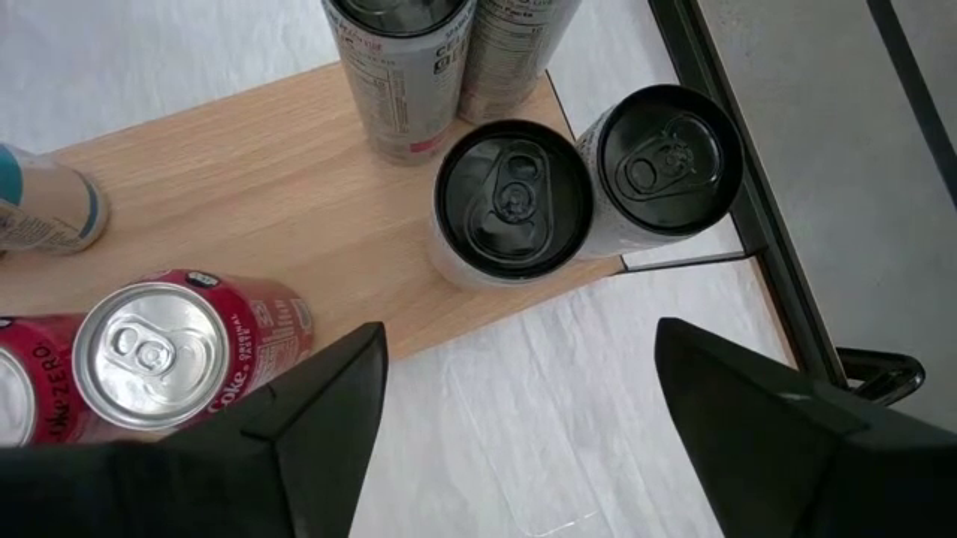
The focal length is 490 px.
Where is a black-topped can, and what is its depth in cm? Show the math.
Location: (513, 203)
Edge pixels: (511, 120), (511, 284)
Size in the image = 284 - 120 = 164 px
Actual size: about 5.5 cm
Distance = focal length * actual size / size in the image = 490 * 5.5 / 164 = 16.4 cm
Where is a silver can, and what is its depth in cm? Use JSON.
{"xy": [54, 211], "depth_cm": 24.5}
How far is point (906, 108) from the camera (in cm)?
134.1
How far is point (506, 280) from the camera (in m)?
0.16
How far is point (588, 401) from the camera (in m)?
0.36
